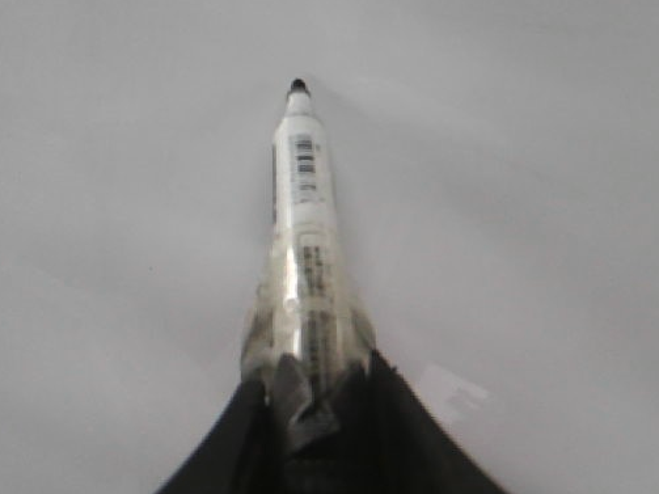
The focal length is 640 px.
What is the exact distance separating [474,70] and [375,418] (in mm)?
107

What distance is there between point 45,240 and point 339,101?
0.147m

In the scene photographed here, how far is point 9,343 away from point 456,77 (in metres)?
0.242

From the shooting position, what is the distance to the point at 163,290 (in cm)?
24.4

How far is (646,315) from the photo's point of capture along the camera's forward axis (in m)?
0.173

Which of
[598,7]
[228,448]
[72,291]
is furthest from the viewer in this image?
[72,291]

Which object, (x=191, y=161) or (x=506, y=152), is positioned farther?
(x=191, y=161)

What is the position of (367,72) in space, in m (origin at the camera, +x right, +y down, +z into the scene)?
(0.011, -0.048, 0.180)

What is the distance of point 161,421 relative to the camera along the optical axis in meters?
0.274

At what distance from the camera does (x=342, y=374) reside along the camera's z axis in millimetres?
103

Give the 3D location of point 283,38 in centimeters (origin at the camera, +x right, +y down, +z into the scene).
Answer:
(-1.3, -6.0, 18.6)

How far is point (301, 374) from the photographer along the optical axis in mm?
101

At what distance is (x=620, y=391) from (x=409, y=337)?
0.200ft

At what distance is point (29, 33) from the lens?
0.734 feet

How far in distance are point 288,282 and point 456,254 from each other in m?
0.084

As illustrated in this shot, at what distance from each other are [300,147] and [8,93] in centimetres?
13.8

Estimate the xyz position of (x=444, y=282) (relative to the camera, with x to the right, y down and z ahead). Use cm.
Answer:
(3.4, 1.1, 19.3)

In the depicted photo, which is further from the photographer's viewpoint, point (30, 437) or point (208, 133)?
point (30, 437)

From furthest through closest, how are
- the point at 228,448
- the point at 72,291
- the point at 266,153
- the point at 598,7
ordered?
the point at 72,291 > the point at 266,153 > the point at 598,7 > the point at 228,448

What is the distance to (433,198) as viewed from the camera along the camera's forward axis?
185mm

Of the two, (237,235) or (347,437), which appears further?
(237,235)

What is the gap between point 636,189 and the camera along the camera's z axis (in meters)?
0.163

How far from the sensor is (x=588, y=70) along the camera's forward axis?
158 mm
